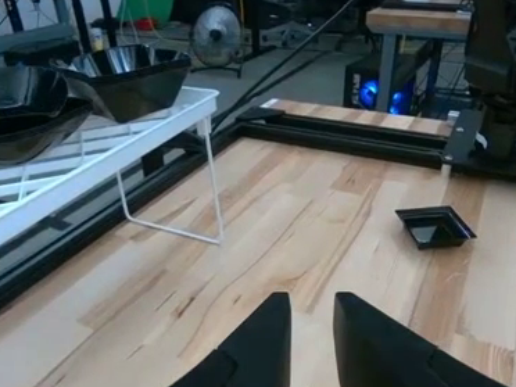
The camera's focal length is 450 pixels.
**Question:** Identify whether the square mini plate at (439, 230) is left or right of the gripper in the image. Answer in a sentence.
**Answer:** With the gripper as reference, the square mini plate at (439, 230) sits to the right.

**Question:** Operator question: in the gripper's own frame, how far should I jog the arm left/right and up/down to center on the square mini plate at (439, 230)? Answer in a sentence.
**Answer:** To line the gripper up with the square mini plate at (439, 230) in its own frame, it should move 15.7 centimetres right and 9.4 centimetres down.

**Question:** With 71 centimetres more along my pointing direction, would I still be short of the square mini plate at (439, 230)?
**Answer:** No.

